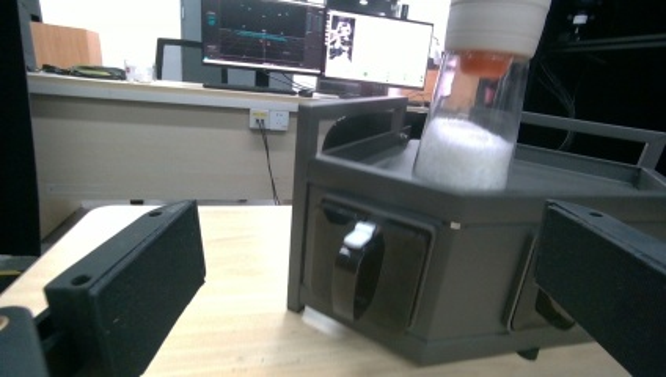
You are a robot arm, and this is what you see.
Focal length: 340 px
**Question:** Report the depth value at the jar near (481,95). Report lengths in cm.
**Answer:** 21.8

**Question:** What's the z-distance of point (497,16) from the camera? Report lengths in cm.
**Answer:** 19.5

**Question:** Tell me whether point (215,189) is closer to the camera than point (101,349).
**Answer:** No

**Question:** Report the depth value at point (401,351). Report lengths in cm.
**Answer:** 26.2

